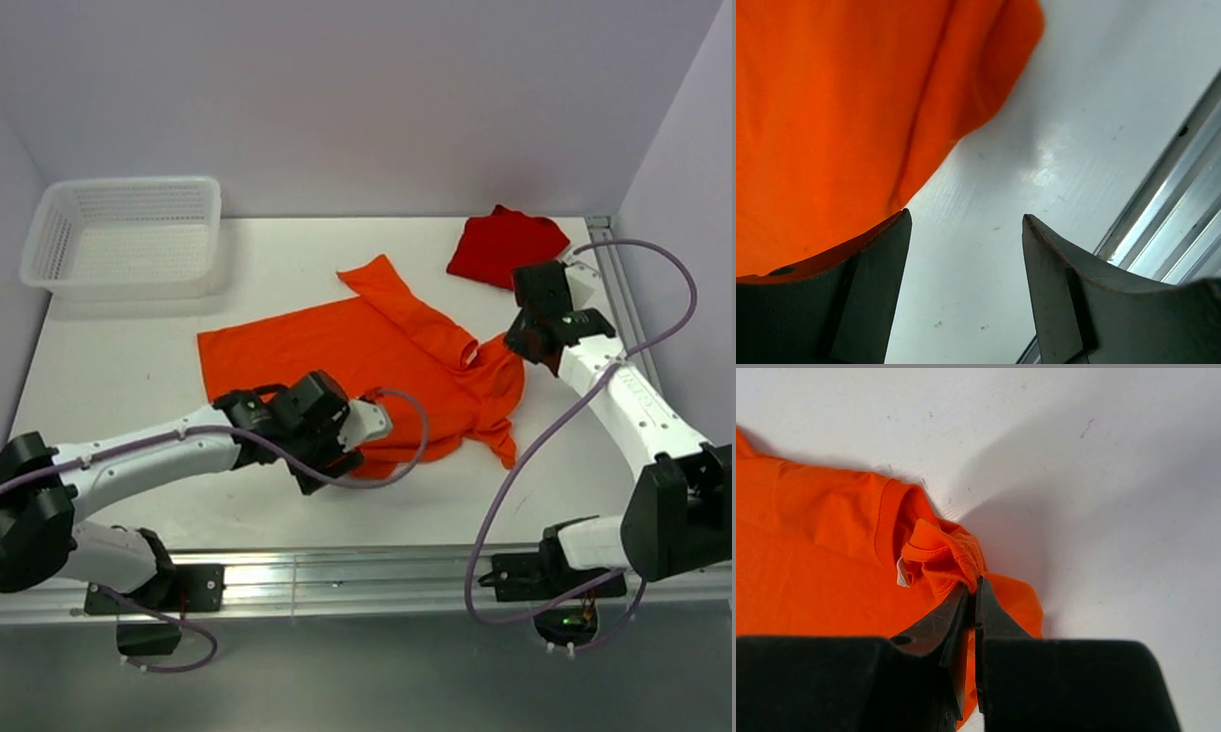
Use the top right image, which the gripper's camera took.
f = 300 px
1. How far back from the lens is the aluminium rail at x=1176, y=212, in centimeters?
20.9 cm
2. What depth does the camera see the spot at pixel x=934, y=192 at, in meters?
0.219 m
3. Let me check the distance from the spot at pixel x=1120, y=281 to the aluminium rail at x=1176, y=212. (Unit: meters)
0.177 m
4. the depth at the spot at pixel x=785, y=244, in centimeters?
23.9 cm
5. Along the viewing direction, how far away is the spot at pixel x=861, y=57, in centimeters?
17.9 cm
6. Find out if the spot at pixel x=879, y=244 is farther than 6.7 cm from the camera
Yep
